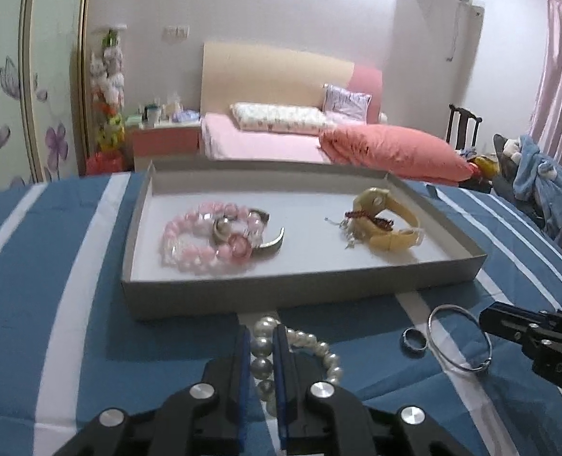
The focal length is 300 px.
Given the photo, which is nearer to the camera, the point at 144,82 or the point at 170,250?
the point at 170,250

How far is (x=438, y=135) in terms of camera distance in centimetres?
278.7

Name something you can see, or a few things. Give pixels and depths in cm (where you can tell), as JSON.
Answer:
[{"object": "pearl bracelet", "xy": [313, 348]}, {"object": "striped cloth", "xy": [23, 333], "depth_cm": 13.4}]

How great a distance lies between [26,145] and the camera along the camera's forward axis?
96.1 cm

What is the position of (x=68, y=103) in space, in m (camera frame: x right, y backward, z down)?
(-1.334, -1.408, -0.858)

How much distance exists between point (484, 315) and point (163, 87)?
223.6cm

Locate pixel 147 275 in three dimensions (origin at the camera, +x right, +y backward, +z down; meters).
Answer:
(-0.100, -0.204, 0.034)

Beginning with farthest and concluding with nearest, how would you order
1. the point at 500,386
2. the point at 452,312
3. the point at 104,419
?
the point at 452,312, the point at 500,386, the point at 104,419

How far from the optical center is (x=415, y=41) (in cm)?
216.2

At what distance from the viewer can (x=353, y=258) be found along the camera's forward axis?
0.27 meters

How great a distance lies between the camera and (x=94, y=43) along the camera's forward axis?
1.40m

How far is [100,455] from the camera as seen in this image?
1.66 inches

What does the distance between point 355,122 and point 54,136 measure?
80.42 inches

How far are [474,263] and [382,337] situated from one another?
141 mm

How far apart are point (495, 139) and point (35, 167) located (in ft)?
9.80

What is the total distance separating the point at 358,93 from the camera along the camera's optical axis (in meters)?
2.19

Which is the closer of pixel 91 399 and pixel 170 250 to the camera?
pixel 91 399

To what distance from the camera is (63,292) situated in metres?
0.17
